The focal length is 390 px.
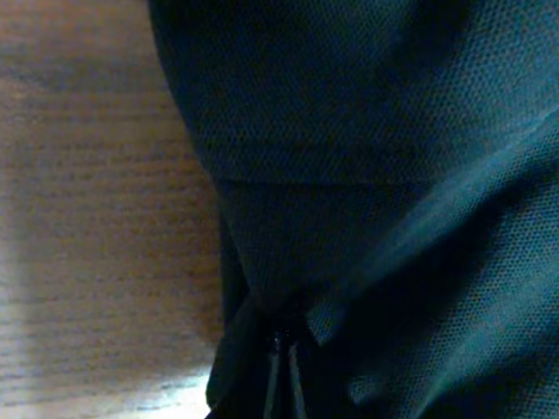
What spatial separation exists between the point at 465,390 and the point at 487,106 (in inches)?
2.85

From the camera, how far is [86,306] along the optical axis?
91 millimetres

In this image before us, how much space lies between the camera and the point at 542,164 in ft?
0.303

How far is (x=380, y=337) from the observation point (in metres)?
0.094

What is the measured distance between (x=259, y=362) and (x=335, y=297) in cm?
2.7

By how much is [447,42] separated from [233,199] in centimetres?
5.2

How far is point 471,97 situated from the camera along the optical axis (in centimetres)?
7.6

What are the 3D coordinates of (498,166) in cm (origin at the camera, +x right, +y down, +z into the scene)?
(5.0, -1.0, 8.9)

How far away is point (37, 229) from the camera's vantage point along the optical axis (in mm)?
86

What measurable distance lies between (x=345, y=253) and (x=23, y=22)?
0.275ft

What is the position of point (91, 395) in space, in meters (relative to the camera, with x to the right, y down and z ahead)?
(-0.046, 0.046, 0.094)

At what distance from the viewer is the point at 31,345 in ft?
0.292

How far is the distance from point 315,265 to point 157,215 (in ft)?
0.127

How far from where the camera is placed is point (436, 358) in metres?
0.091

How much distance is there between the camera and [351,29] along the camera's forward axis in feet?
0.256

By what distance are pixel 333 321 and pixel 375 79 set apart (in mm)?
57

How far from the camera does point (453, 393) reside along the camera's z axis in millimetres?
101

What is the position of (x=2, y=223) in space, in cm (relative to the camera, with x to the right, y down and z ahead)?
(-6.1, 0.3, 8.4)
